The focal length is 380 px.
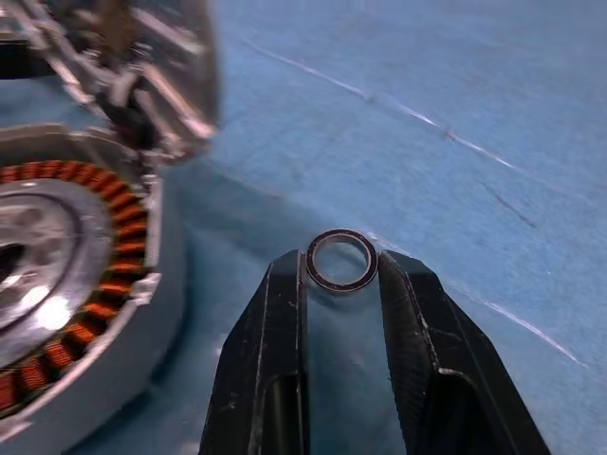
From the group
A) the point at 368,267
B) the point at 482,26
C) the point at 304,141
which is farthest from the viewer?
the point at 482,26

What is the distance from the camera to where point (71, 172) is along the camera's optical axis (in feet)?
0.373

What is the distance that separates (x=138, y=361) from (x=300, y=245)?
0.059m

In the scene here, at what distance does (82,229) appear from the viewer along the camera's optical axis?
0.102m

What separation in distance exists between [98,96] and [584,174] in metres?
0.170

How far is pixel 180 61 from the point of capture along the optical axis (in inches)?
2.93

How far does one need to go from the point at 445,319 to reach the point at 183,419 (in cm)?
7.0

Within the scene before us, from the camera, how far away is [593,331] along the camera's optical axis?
108mm

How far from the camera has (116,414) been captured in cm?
9.7

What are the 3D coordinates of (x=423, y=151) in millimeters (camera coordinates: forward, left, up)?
(152, -51, 31)

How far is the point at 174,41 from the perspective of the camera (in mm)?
72

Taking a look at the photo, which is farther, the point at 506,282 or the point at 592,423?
the point at 506,282

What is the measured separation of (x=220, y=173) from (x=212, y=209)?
0.062ft

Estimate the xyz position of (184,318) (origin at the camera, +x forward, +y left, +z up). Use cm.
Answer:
(11.1, 3.3, -2.7)

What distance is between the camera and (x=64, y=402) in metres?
0.074

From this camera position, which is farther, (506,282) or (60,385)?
(506,282)

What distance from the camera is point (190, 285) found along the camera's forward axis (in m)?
0.117
